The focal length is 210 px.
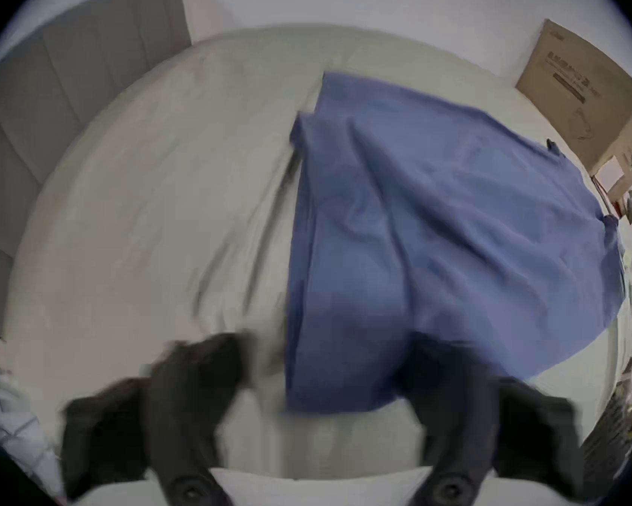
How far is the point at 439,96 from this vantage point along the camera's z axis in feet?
0.692

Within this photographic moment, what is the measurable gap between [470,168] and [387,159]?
0.079m

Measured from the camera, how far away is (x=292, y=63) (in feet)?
0.771

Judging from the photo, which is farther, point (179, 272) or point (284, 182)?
point (284, 182)

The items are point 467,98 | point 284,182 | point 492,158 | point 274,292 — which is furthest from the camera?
point 467,98

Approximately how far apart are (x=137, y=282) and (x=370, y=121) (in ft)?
0.727

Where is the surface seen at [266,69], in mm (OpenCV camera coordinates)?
(-72, -261, 224)

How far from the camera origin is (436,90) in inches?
8.70

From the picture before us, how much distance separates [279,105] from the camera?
0.573 ft

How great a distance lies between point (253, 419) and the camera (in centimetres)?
8.1

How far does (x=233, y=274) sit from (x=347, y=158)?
0.384 ft

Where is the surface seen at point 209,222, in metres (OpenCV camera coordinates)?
(-0.067, -0.019, 0.122)

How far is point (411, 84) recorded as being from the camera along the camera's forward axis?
0.218 meters

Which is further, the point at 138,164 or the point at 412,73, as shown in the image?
the point at 412,73

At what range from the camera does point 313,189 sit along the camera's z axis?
0.428ft

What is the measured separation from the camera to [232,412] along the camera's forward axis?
0.083m

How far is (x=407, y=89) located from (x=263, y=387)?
1.075 feet

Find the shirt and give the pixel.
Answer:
(388, 228)
